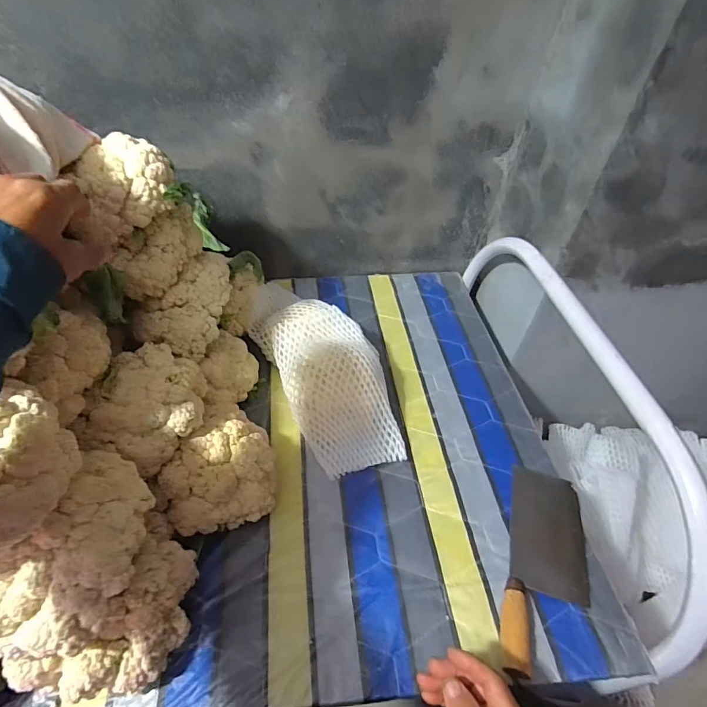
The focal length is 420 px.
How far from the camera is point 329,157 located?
847 mm

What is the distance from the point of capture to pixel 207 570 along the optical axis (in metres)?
0.53

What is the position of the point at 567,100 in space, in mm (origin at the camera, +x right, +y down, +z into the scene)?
(347, -409, 751)

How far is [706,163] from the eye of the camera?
70.7cm

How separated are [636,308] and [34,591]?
4.344 ft

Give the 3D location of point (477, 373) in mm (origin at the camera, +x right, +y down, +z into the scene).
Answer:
(234, 44, 826)

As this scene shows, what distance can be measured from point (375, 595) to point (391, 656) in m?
0.07

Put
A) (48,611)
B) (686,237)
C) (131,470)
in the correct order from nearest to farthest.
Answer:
(48,611), (131,470), (686,237)

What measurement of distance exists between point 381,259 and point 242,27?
0.50 meters

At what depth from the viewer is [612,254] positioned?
2.613 feet

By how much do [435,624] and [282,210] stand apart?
0.78 m

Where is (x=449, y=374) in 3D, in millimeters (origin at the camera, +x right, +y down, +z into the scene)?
(178, 45, 816)

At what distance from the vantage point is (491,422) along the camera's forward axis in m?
0.74

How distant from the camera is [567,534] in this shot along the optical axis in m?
0.60

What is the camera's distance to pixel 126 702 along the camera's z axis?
0.42m

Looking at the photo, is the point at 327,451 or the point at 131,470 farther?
the point at 327,451

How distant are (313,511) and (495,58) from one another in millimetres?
811

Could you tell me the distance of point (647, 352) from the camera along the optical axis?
3.947 ft

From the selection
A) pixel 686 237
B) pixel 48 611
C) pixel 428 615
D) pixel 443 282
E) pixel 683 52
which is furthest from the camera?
pixel 443 282

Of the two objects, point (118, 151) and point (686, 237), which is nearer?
point (118, 151)

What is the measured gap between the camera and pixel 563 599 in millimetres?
543

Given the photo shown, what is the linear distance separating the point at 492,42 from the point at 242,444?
77.1 cm

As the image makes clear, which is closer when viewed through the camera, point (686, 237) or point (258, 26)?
point (258, 26)
